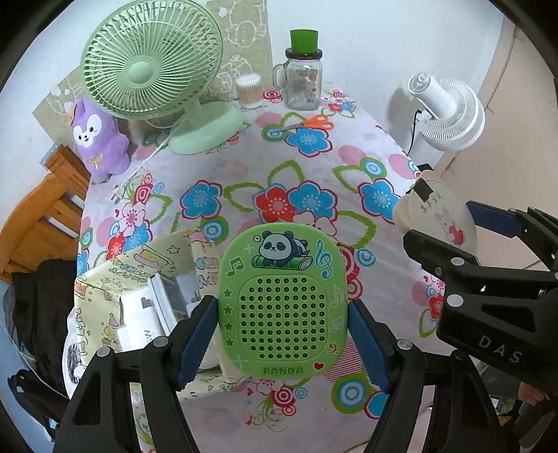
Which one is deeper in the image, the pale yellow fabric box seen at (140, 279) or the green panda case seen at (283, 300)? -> pale yellow fabric box
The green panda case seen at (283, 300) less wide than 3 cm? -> No
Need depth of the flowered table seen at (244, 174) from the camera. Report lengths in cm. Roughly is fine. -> 34
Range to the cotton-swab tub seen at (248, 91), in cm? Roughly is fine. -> 38
